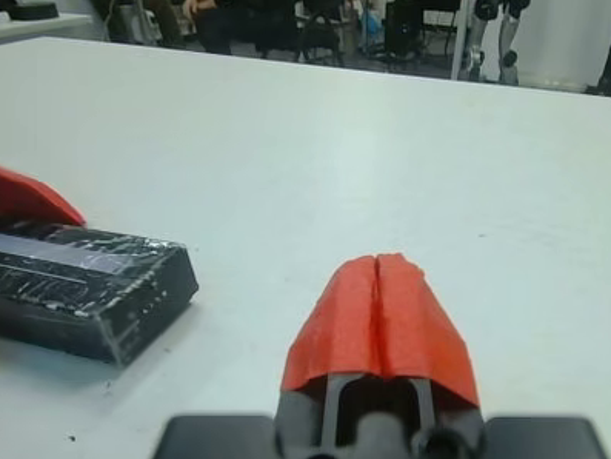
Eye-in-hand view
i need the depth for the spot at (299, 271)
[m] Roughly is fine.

0.25

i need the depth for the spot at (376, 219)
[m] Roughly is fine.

0.30

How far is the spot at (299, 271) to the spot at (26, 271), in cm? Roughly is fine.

12

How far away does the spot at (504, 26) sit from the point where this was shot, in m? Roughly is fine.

2.30

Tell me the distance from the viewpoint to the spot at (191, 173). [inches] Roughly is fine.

15

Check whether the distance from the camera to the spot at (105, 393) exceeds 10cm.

yes

